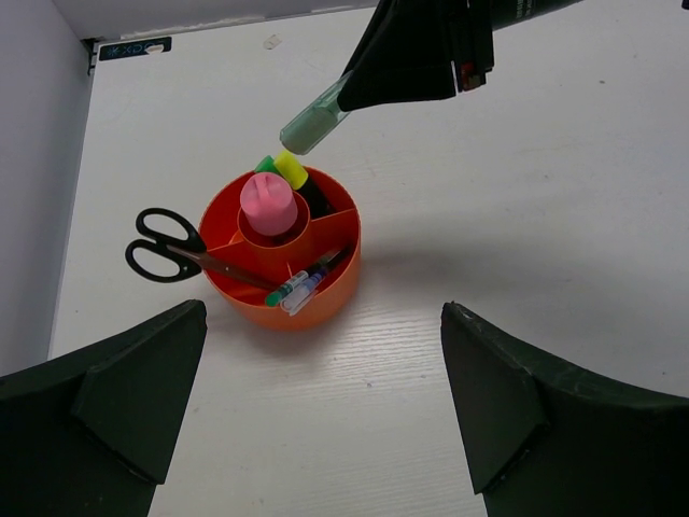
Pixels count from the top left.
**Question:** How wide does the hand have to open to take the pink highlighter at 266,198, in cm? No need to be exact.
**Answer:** 4 cm

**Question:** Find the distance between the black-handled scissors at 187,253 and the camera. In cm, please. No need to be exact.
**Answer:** 36 cm

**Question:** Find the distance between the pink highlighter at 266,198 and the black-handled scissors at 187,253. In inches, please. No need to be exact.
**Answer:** 4 in

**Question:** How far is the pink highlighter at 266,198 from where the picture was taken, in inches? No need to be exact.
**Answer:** 13 in

